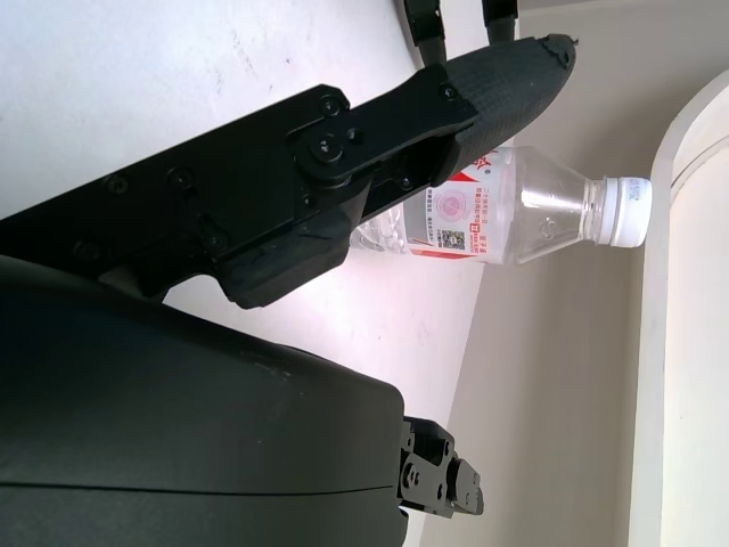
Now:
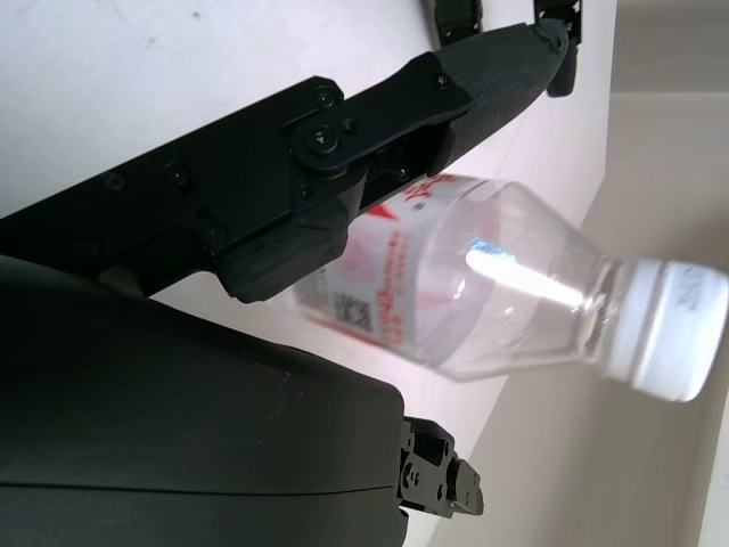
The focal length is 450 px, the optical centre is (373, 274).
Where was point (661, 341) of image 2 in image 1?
[625, 219]
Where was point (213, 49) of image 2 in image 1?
[298, 85]
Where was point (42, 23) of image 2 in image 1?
[230, 100]
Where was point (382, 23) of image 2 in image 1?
[375, 30]
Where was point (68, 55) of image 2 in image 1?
[240, 115]
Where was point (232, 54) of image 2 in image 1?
[307, 85]
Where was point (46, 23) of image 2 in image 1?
[231, 99]
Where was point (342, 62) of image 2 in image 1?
[358, 68]
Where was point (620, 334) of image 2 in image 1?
[604, 220]
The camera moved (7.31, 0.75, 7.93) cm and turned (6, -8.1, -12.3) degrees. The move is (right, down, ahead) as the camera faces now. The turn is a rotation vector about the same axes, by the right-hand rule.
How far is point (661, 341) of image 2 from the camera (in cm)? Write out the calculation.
Same point in image 1: (625, 219)
Lens distortion: small
Without the rotation = (625, 219) rotated by (-6, 8.1, 12.3) degrees = (717, 330)
Disparity in x = 717 - 661 = 56 px
Pixels from centre = 717 - 373 = 344 px
Depth = (focal length * move right - pixels from centre * move ahead) / disparity = (450 * 7.31 - 344 * 7.93) / 56 = (3289.5 - 2727.92) / 56 = 561.58 / 56 = 10.0 cm
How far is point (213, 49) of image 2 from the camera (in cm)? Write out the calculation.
Same point in image 1: (298, 85)
Lens distortion: small
Without the rotation = (298, 85) rotated by (-6, 8.1, 12.3) degrees = (398, 135)
Disparity in x = 398 - 213 = 185 px
Pixels from centre = 398 - 373 = 25 px
Depth = (focal length * move right - pixels from centre * move ahead) / disparity = (450 * 7.31 - 25 * 7.93) / 185 = (3289.5 - 198.25) / 185 = 3091.25 / 185 = 16.7 cm
